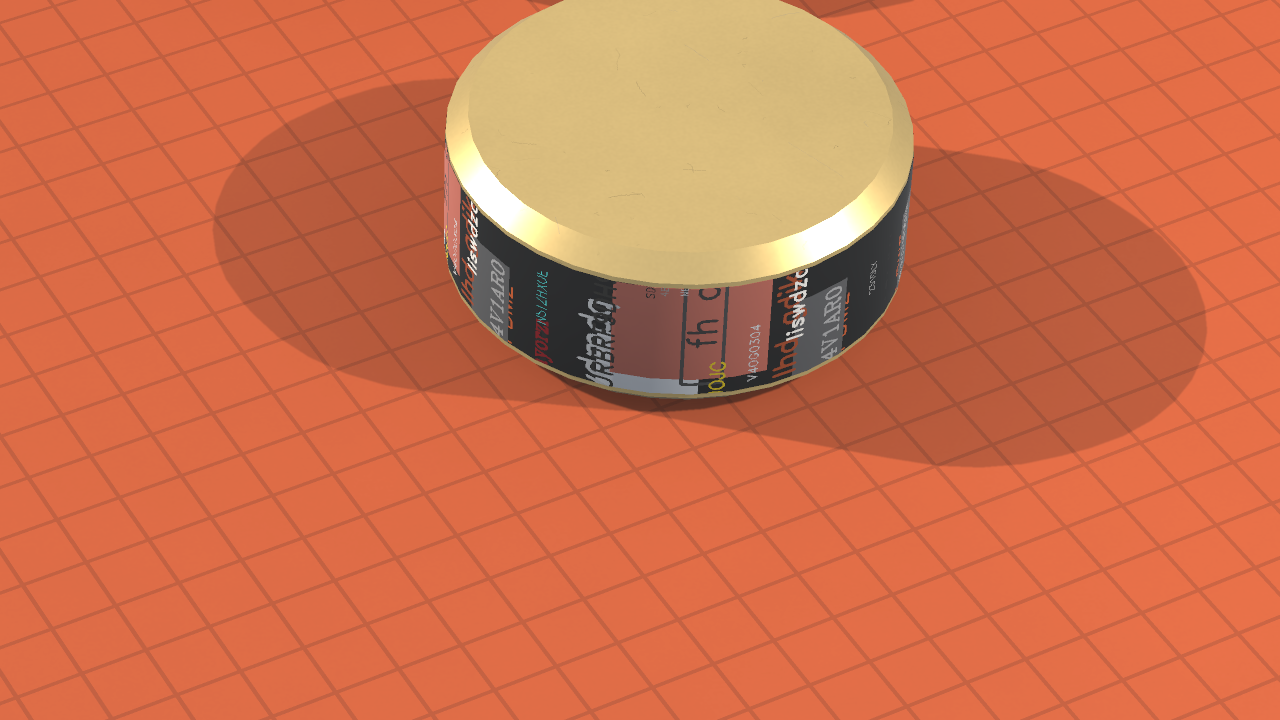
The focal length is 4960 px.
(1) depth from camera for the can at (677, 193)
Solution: around 0.879 meters
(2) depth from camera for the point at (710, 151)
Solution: around 0.888 meters
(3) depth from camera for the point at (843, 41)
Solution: around 0.913 meters
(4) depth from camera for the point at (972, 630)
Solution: around 0.850 meters
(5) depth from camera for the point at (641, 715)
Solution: around 0.833 meters
